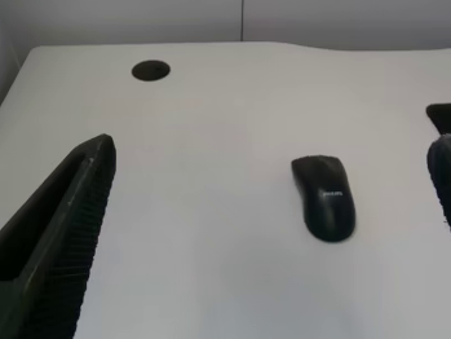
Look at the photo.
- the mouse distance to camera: 454 mm
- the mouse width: 51 mm
